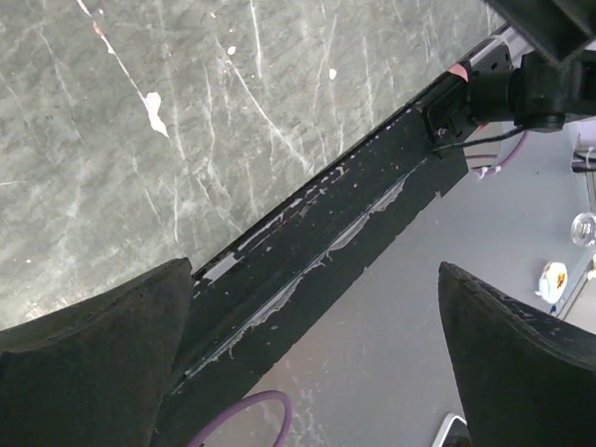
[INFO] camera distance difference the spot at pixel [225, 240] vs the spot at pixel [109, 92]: 6.5 centimeters
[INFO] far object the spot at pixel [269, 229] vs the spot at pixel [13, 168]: the spot at pixel [269, 229]
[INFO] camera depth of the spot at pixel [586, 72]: 42.0 centimeters
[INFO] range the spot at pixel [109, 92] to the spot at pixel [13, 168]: 7.8 centimeters
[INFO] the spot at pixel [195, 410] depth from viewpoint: 37.1 centimeters
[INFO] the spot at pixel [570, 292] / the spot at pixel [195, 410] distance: 77.8 centimeters
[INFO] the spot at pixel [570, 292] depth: 82.2 centimeters
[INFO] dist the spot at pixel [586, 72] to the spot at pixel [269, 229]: 36.3 centimeters
